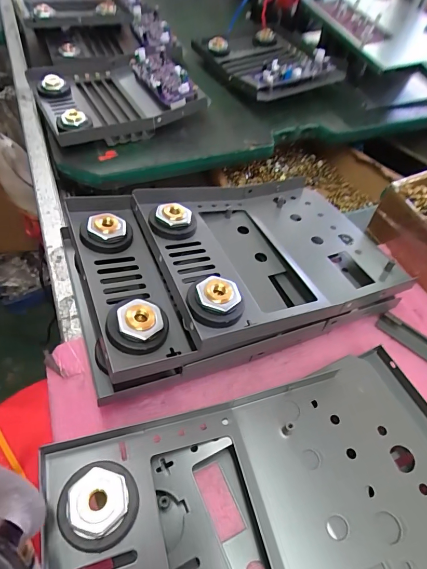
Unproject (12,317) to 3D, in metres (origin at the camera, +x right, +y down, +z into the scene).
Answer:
(-0.603, 0.099, 1.069)

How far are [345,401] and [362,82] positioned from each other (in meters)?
0.498

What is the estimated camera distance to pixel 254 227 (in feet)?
1.058

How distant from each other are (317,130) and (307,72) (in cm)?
7.7

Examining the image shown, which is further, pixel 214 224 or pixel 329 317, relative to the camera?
pixel 214 224

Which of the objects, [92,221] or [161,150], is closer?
[92,221]

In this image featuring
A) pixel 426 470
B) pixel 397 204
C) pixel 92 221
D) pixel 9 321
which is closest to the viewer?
pixel 426 470

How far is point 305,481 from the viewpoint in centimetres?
20.2

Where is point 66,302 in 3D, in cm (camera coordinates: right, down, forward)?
(-12.3, 1.5, 29.6)

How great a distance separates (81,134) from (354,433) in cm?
37.8

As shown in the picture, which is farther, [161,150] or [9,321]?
[9,321]

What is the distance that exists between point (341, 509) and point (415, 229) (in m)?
0.226

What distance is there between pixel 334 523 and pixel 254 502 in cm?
4.3

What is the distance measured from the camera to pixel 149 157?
0.412m

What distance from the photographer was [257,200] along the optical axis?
1.118 feet

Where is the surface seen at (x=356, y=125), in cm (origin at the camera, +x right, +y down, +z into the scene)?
(19.2, -21.4, 47.7)

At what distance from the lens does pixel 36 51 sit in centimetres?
57.6

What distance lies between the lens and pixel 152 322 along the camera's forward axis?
0.711 feet

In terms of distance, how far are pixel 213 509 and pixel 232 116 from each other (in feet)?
1.388

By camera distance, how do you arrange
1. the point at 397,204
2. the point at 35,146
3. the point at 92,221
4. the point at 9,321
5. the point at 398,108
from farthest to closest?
1. the point at 9,321
2. the point at 398,108
3. the point at 35,146
4. the point at 397,204
5. the point at 92,221

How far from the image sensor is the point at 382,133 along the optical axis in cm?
49.6

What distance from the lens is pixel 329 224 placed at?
32.4 centimetres

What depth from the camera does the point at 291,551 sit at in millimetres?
188
